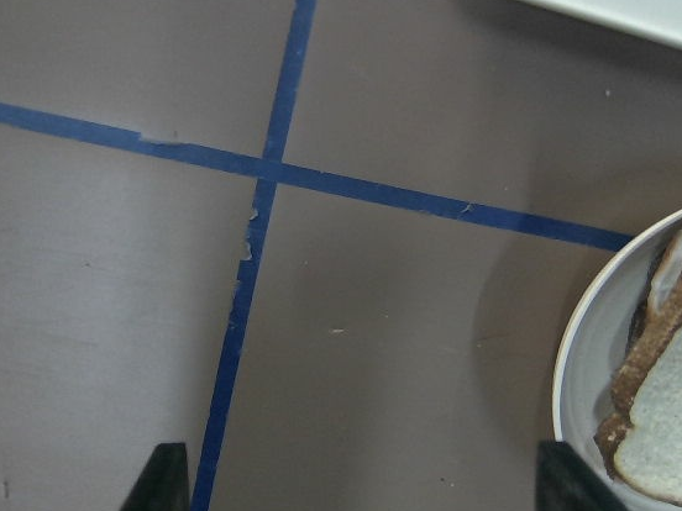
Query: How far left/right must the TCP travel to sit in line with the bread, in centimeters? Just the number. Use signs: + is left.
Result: -15
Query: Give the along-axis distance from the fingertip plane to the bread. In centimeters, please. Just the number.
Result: 12
